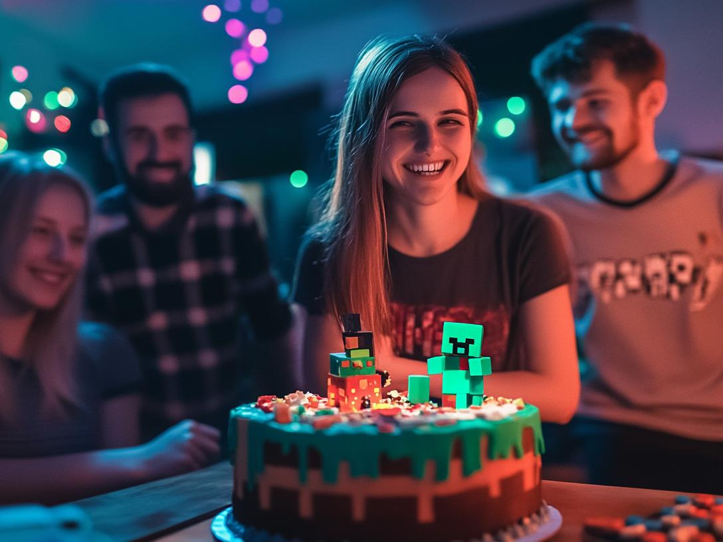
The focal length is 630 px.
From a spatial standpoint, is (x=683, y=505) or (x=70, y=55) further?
(x=70, y=55)

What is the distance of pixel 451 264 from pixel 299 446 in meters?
0.57

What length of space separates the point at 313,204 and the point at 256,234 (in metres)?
0.77

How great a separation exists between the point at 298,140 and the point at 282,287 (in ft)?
6.62

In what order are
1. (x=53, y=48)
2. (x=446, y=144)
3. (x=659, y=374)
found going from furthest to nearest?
(x=53, y=48)
(x=659, y=374)
(x=446, y=144)

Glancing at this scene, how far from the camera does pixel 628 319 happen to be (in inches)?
69.6

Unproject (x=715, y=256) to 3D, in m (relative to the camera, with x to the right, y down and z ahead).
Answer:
(1.00, -0.04, 1.73)

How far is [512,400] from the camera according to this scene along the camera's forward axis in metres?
1.05

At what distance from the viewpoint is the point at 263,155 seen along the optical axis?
14.6ft

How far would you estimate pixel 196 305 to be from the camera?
2.10m

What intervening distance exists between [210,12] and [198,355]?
241 cm

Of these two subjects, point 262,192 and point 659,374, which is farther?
point 262,192

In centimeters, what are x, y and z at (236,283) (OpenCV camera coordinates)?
(-42, 4, 215)

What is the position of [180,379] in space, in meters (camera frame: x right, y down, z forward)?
(-0.58, 0.35, 2.06)

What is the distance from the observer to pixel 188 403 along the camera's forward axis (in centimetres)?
207

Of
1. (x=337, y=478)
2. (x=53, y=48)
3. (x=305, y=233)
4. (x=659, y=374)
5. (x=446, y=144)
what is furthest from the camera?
(x=53, y=48)

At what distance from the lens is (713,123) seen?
8.38ft

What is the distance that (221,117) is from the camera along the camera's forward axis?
4.63m

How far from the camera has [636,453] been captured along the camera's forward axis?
171 cm

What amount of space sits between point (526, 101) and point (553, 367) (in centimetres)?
244

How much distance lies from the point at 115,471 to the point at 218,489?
11.7 inches

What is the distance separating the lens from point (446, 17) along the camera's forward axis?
3.54 metres

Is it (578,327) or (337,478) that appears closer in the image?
(337,478)
